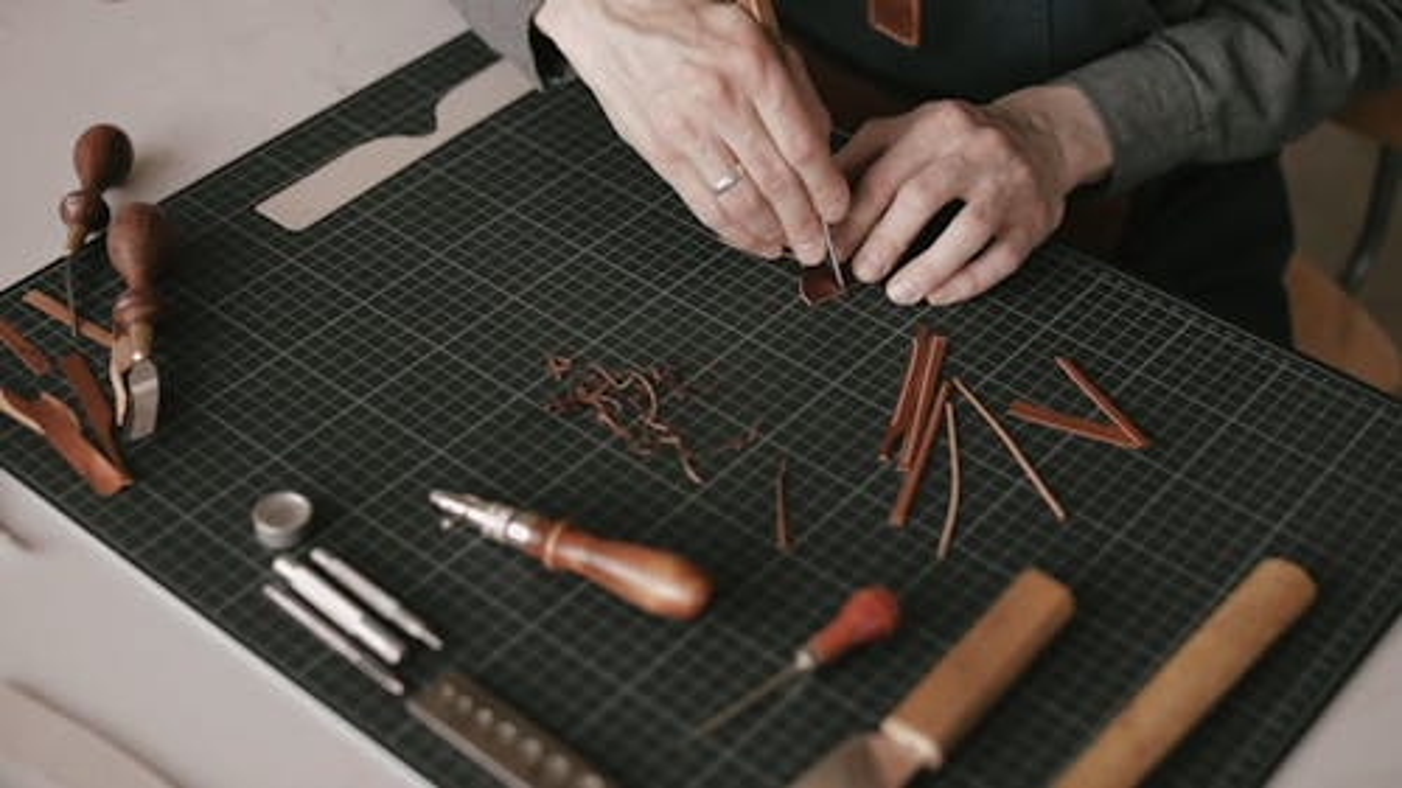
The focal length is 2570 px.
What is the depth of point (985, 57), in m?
1.441
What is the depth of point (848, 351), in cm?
124.6
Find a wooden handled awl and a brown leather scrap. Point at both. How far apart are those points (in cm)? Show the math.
Wooden handled awl: at (587, 556), depth ≈ 112.8 cm
Brown leather scrap: at (904, 396), depth ≈ 121.7 cm
Offset across the image ≈ 16.2 cm
Depth offset = 121.7 − 112.8 = 8.9 cm
Distance = √(offset across the image² + depth offset²) = √(16.2² + 8.9²) = 18.5 cm
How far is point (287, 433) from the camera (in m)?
1.214
